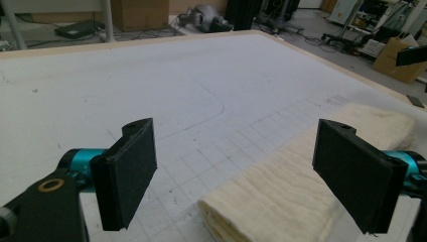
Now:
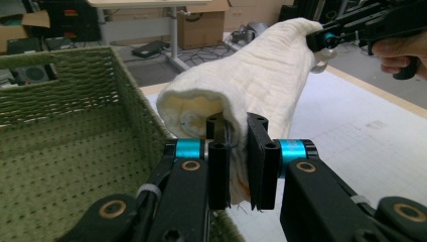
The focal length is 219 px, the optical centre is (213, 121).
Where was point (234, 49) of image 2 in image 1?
[181, 33]
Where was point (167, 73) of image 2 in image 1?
hidden
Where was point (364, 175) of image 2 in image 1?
hidden
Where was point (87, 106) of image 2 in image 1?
out of view
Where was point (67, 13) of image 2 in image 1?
out of view
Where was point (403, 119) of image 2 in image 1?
[363, 93]
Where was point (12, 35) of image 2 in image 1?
out of view
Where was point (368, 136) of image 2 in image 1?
[330, 114]
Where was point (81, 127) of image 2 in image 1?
out of view
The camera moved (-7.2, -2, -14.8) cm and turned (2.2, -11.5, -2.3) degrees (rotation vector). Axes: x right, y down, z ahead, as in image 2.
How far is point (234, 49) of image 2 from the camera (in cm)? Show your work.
Match in image 1: (181, 33)
Lens distortion: small
Corrected for the turn = (181, 33) rotated by (-2.2, 11.5, 2.3) degrees = (229, 43)
Shift in y = 43 - 49 = -6 px, too small to triangulate
Depth ≈ 252.0 cm
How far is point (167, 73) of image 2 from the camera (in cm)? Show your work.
Match in image 1: hidden, so can't triangulate
Depth ≈ 198.9 cm
